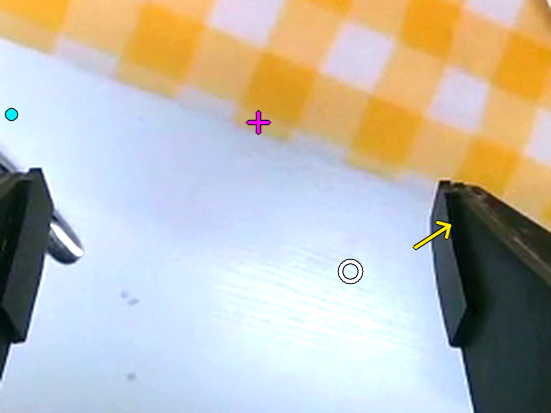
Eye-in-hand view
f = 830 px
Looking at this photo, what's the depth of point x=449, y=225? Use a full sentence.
The distance between the lens and point x=449, y=225 is 14.8 cm.
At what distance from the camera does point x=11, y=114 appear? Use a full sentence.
Along the camera's viewing axis, point x=11, y=114 is 33.6 cm out.
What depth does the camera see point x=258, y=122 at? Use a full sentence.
In this image, the depth of point x=258, y=122 is roughly 34.6 cm.
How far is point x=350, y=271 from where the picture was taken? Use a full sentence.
From the viewpoint of this photo, point x=350, y=271 is 39.5 cm away.
